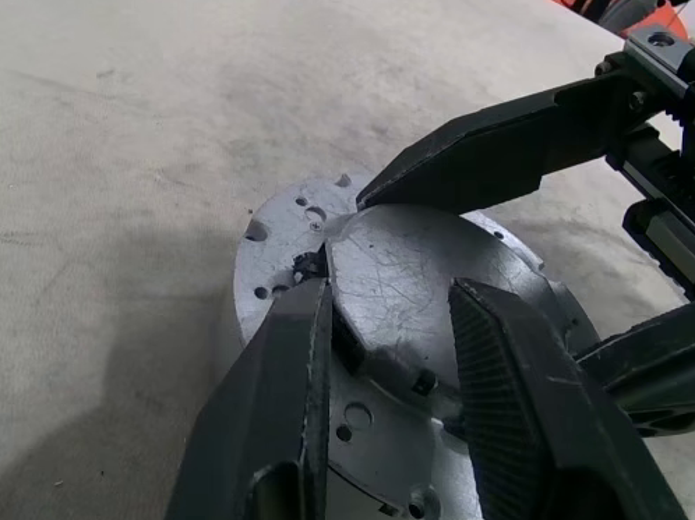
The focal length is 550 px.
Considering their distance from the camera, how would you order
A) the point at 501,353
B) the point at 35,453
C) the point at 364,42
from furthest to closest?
the point at 364,42 > the point at 35,453 > the point at 501,353

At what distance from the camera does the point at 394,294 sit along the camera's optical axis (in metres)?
0.12

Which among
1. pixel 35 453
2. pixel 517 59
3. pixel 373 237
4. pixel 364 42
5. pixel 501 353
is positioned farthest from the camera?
pixel 517 59

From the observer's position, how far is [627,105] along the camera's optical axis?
138 mm

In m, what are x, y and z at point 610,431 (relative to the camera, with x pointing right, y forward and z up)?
(0.029, 0.061, -0.019)

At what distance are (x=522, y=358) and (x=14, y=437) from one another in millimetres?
91

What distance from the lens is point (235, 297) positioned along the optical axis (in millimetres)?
107

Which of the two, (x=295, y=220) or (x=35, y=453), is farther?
(x=295, y=220)

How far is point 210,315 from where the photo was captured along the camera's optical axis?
5.22 inches

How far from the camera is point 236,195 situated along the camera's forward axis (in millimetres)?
164

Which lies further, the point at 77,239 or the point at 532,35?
the point at 532,35

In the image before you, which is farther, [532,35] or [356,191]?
[532,35]

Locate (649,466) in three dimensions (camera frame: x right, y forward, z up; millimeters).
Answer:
(32, 59, -22)

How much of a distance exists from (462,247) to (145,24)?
16.0 cm

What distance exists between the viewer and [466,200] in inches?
5.78

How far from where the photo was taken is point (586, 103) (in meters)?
0.14

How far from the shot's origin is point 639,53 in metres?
0.13

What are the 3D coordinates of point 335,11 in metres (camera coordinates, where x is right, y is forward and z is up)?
(-0.006, 0.284, 0.130)

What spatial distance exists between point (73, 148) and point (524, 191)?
12.6 centimetres

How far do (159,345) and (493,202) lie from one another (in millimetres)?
92

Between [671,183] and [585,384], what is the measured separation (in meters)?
0.09

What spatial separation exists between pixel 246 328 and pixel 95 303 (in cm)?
4.5

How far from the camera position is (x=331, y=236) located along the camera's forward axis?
0.403 ft
